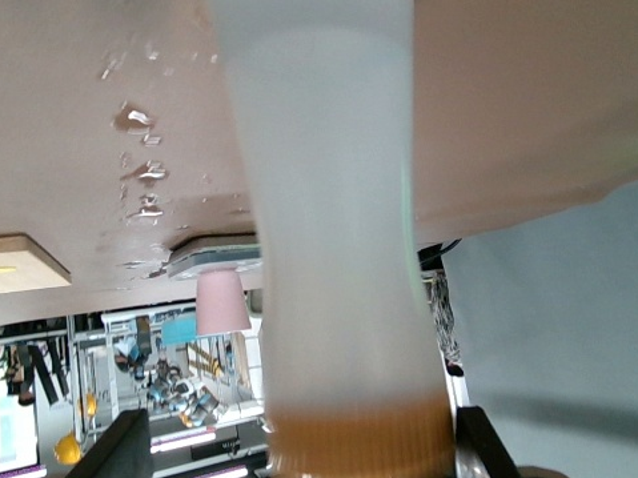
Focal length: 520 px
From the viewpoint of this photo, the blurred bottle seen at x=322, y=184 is 6 in away.
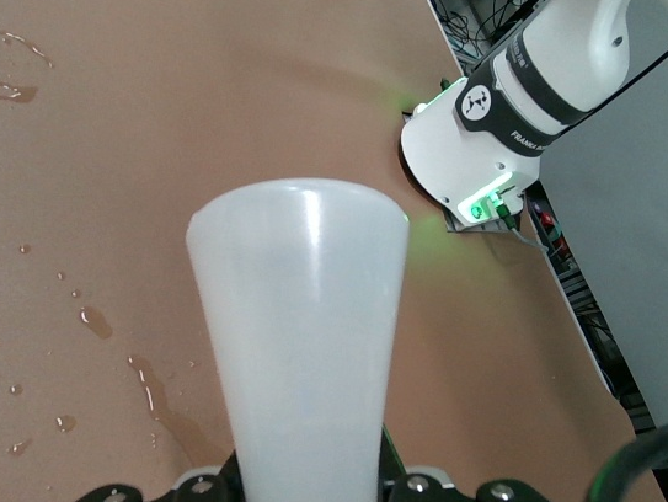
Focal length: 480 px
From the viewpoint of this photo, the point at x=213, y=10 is 21 in away.
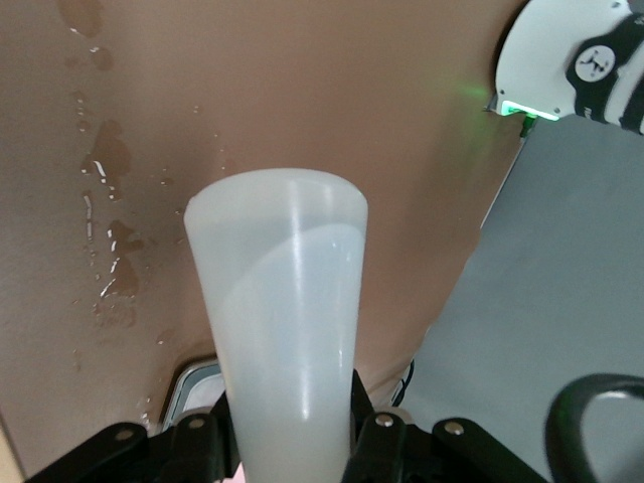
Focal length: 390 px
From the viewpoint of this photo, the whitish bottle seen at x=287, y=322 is 5 in away.
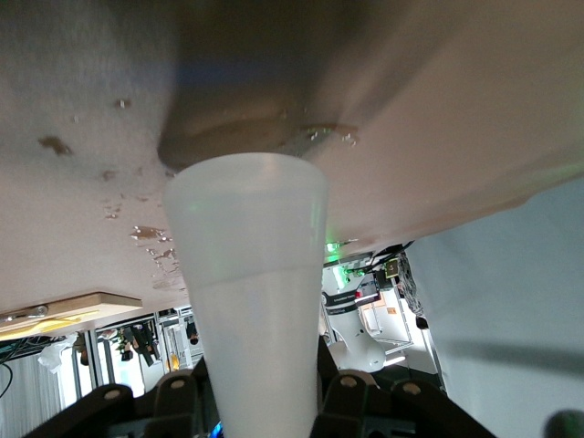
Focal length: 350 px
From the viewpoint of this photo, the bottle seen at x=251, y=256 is 5 in away.
